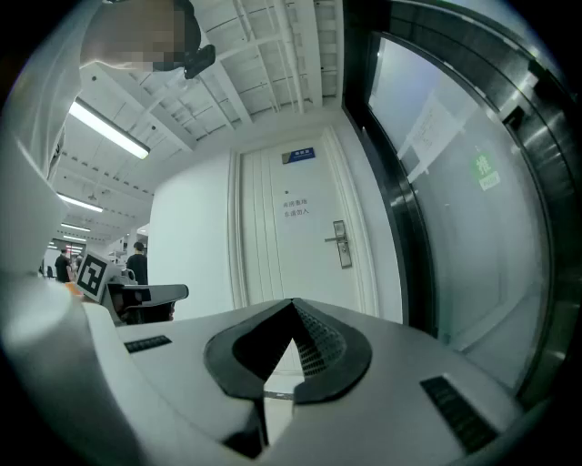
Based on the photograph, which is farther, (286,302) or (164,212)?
(164,212)

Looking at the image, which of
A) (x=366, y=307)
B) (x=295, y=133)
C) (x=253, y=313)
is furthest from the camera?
(x=295, y=133)

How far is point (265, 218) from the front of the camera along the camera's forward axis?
3.570 ft

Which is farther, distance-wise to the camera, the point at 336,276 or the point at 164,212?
the point at 164,212

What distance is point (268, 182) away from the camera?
3.758 feet

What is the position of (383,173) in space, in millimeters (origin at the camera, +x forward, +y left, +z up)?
(883, -690, 442)

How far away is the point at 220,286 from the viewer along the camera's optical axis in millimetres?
1018

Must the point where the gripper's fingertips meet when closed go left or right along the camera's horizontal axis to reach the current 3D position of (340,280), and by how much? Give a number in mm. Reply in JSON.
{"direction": "right", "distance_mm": 343}

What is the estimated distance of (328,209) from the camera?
1002 mm

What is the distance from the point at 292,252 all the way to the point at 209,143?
1.687 m

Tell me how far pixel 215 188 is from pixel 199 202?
229 millimetres

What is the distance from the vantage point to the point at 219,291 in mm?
1011

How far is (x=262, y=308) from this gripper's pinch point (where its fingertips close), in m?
0.020

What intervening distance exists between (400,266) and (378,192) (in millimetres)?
557

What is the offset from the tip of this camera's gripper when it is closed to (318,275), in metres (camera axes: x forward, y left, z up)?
(0.823, -0.194, -0.252)

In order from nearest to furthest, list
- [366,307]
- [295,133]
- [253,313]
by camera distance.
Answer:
[253,313] < [366,307] < [295,133]

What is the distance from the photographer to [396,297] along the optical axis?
0.762 metres

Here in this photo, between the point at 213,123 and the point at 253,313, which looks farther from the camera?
the point at 213,123

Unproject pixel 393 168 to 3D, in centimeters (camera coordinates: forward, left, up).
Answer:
(84.4, -76.2, 47.4)

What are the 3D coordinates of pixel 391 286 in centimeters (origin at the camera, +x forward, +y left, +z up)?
(78.6, -68.2, -37.3)

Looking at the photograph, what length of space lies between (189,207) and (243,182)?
0.658 meters

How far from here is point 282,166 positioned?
1151 millimetres

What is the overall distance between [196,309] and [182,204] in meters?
1.116

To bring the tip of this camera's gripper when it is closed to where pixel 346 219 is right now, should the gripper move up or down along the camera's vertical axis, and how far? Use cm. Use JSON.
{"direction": "up", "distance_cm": 13.9}

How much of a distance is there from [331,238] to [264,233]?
514mm

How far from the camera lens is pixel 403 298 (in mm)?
728

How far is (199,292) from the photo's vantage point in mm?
1049
